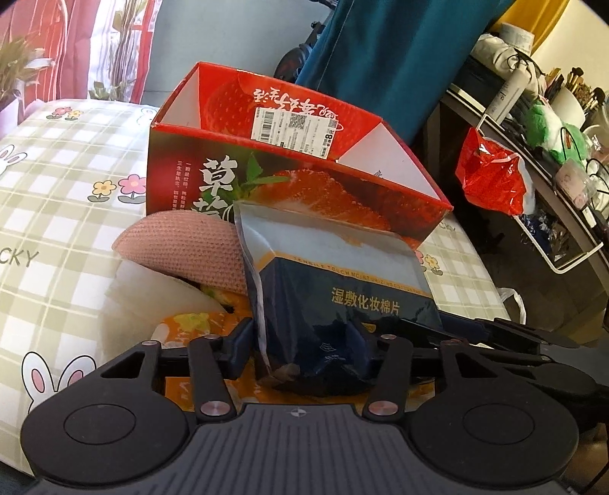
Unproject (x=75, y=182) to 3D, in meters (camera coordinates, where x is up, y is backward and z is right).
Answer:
(0.092, -0.260, -0.276)

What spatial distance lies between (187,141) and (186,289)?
10.8 centimetres

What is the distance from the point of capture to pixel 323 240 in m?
0.183

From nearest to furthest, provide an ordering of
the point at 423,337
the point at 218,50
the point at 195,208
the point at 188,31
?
1. the point at 423,337
2. the point at 195,208
3. the point at 188,31
4. the point at 218,50

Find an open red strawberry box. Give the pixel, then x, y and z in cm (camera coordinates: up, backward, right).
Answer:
[289,179], at (6.3, -22.6, -0.9)

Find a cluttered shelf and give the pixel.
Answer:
(552, 114)

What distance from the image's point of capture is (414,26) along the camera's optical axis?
0.362m

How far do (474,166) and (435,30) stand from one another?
271 mm

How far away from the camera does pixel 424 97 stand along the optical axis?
1.543 feet

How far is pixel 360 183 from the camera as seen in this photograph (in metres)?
0.238

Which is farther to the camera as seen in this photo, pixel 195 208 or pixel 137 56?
pixel 137 56

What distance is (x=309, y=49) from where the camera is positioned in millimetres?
1348

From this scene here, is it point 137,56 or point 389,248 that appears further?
point 137,56

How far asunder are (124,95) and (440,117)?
982 millimetres

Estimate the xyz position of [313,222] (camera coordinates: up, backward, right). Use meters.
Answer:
(0.024, -0.198, 0.009)

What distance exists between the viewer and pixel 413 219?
283 mm

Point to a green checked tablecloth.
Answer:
(56, 190)

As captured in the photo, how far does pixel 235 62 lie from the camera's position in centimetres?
160.5

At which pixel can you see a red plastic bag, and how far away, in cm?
(491, 179), 40.9 cm

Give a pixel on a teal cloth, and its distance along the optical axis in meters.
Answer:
(381, 57), 0.428 meters

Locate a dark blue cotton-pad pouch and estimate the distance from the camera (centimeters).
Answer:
(343, 289), 16.1 centimeters

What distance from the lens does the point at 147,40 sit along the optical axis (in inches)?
25.14

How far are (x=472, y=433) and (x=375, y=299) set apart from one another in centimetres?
12.5
